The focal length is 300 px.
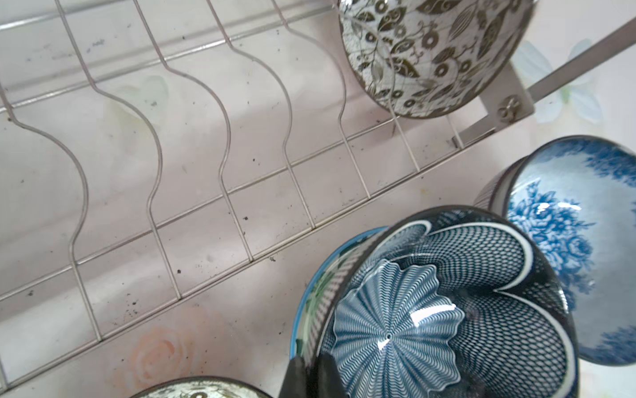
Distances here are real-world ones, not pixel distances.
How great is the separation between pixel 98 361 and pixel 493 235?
0.214 metres

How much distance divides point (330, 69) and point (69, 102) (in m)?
0.179

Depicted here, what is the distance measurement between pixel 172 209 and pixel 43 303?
84mm

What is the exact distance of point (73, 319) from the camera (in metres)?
0.169

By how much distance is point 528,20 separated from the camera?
0.127 m

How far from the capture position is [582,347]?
0.537 feet

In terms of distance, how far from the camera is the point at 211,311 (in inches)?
7.29

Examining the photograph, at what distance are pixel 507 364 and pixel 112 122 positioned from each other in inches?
9.99

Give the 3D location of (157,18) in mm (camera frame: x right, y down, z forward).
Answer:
(-114, -120, 212)

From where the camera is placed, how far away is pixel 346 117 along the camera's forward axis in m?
0.233

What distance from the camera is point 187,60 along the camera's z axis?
0.212m

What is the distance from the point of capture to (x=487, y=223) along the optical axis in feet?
0.381

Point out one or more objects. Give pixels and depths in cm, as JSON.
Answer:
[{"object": "petal bowl", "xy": [473, 317], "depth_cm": 14.3}]

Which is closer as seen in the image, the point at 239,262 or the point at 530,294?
the point at 530,294

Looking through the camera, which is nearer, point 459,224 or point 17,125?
point 459,224

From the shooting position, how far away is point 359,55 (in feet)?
0.683

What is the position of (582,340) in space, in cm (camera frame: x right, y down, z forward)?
(14.9, 7.5, 17.0)

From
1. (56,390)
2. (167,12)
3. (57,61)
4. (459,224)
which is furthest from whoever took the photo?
(167,12)
